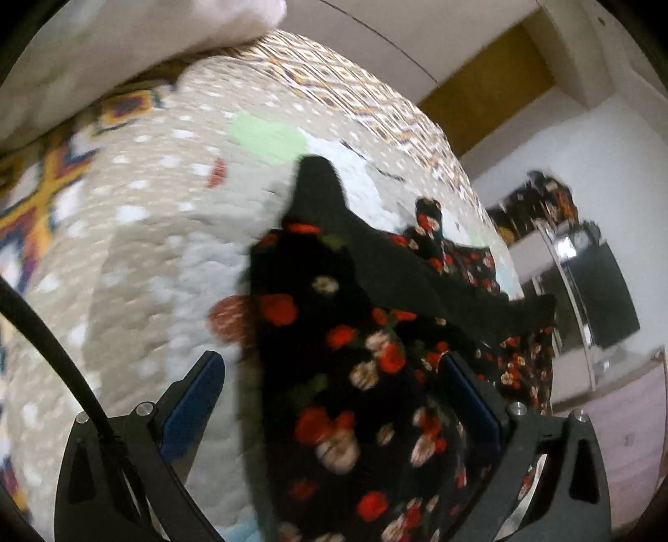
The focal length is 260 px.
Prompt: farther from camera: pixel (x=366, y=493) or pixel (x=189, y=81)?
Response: pixel (x=189, y=81)

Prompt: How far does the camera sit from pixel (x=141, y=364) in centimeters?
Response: 8.7 cm

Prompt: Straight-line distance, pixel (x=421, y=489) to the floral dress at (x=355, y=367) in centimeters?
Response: 7.0 cm

